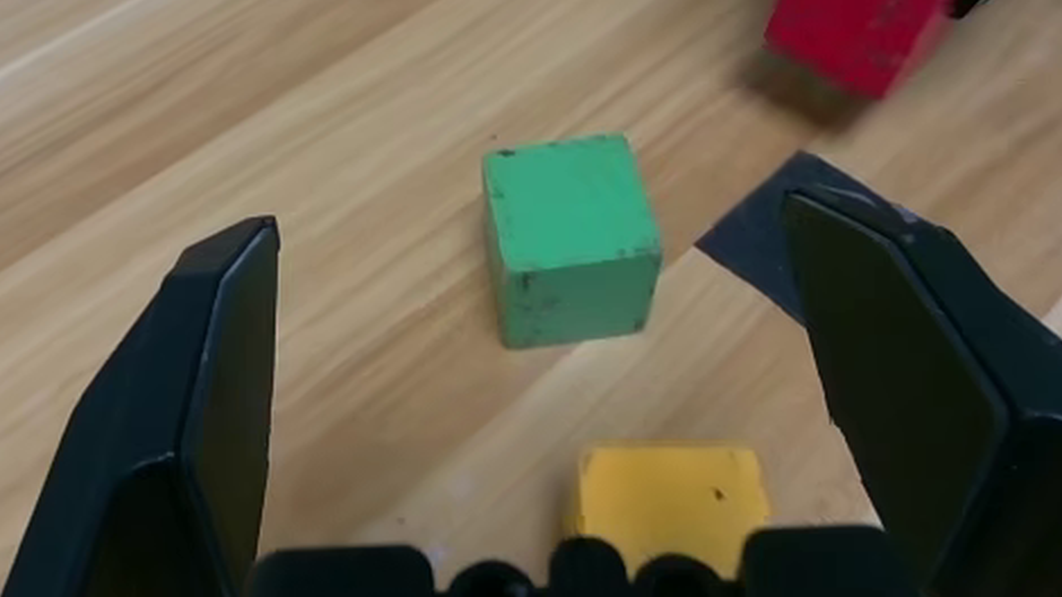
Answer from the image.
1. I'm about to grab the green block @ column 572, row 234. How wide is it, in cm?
Close to 4.1 centimetres.
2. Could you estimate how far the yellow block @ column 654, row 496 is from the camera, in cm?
Approximately 18.1 centimetres.
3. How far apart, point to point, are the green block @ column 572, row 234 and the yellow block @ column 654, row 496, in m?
Roughly 0.068 metres.
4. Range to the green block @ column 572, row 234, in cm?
Looks like 22.4 centimetres.
